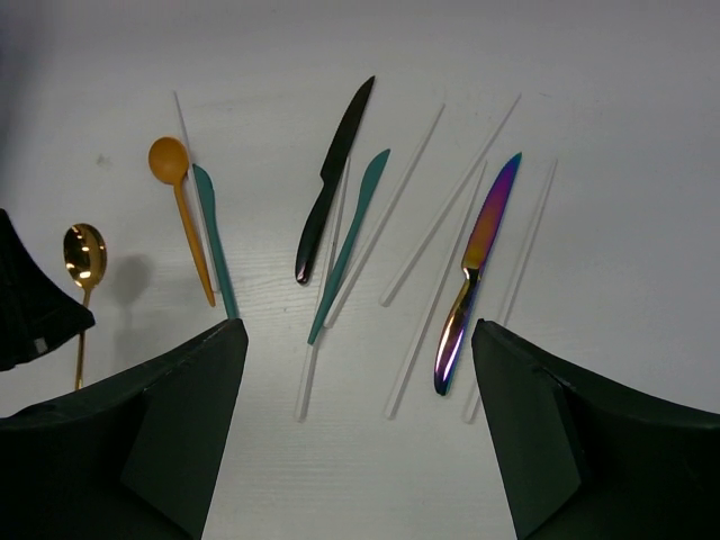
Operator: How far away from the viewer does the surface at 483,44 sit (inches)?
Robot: 16.6
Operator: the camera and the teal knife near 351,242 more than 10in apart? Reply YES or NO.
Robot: YES
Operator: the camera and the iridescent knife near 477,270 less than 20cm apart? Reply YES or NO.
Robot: NO
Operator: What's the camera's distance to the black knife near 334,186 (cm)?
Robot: 39.6
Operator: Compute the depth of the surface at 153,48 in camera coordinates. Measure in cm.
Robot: 48.4
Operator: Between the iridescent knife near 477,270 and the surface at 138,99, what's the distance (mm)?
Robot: 389
